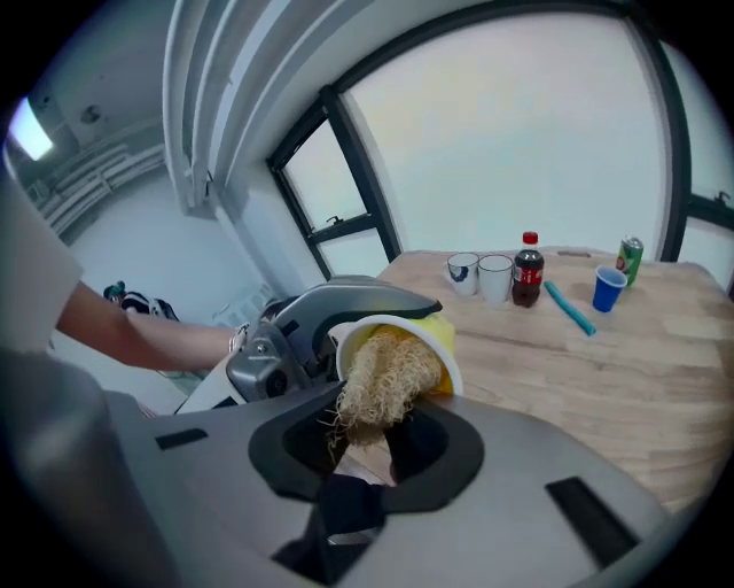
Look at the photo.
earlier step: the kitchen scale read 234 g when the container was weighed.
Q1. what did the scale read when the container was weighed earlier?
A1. it read 234 g.

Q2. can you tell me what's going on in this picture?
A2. a gripper is over a wooden table by some big windows, with a tipped container holding a tan, stringy clump right at its jaws and a few drinks and cups further back.

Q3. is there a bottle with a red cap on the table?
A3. yes, there's a bottle of dark drink with a red cap.

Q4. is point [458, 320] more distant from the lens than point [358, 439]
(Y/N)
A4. Y.

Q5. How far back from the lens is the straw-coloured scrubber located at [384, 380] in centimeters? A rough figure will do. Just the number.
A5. 8

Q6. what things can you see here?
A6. i can see two white mugs, a bottle of dark drink, a teal stick-like thing, a blue cup, a green can, a container with a tan stringy clump, and someone's arm.

